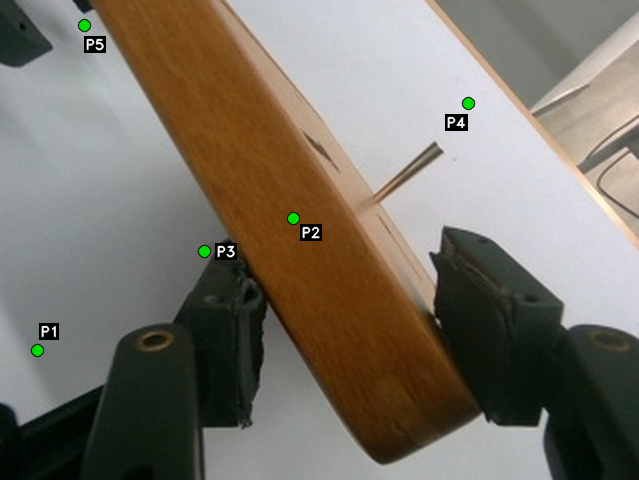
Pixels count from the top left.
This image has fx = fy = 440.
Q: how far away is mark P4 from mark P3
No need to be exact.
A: 27 cm
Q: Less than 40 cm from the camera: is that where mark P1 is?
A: Yes
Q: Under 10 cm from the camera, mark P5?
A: No
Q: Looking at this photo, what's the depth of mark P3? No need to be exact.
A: 20 cm
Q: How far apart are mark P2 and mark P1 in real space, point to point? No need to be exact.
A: 13 cm
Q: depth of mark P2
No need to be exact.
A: 8 cm
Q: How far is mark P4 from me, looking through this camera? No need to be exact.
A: 37 cm
